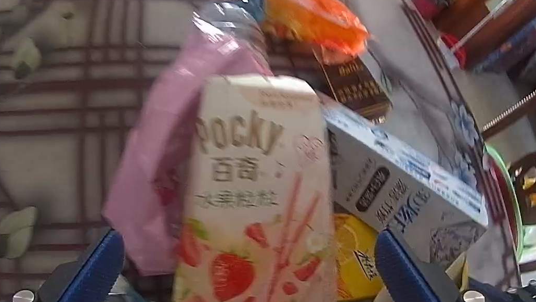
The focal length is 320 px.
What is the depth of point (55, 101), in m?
0.200
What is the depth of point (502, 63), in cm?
207.1
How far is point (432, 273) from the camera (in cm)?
7.8
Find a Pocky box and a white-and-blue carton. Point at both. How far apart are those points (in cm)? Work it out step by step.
Pocky box: pixel (251, 236), depth: about 13.1 cm
White-and-blue carton: pixel (402, 174), depth: about 16.9 cm
Gap in the image plane: about 8.9 cm
Depth gap = 16.9 - 13.1 = 3.8 cm
Total distance = sqrt(gap in the image plane^2 + depth gap^2) = sqrt(8.9^2 + 3.8^2) = 9.7 cm
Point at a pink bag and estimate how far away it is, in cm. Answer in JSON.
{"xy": [168, 127], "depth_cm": 14.1}
